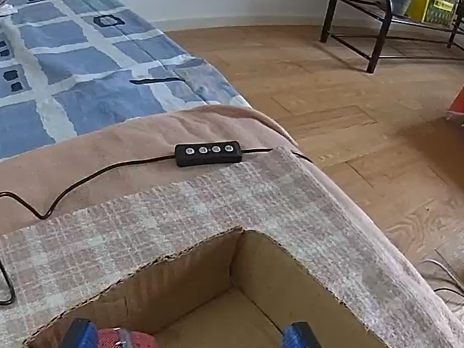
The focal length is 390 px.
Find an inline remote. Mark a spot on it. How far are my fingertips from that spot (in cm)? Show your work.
Where the fingertips would meet: at (186, 330), depth ≈ 13.1 cm
Inline remote: at (207, 154), depth ≈ 38.5 cm
Forward = object depth - fingertip depth = 38.5 - 13.1 = 25.4 cm
Right of the fingertips ≈ 2.1 cm
Down from the fingertips ≈ -11.1 cm
Straight-line distance = √(forward² + right² + down²) = √(25.4² + 2.1² + (-11.1)²) = 27.8 cm
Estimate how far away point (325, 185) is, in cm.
38.0
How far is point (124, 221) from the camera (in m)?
0.327
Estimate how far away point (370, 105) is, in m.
1.221
